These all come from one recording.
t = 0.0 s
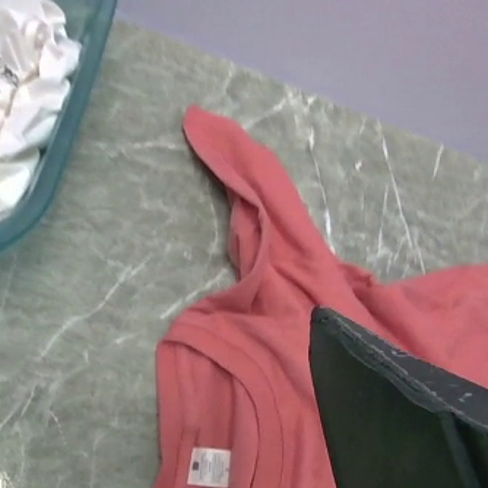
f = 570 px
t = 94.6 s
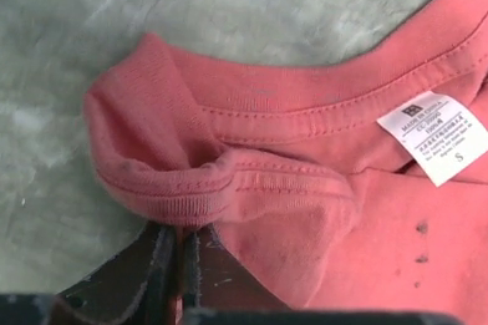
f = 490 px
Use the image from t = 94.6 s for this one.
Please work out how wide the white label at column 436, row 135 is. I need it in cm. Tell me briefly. 3.0 centimeters, roughly.
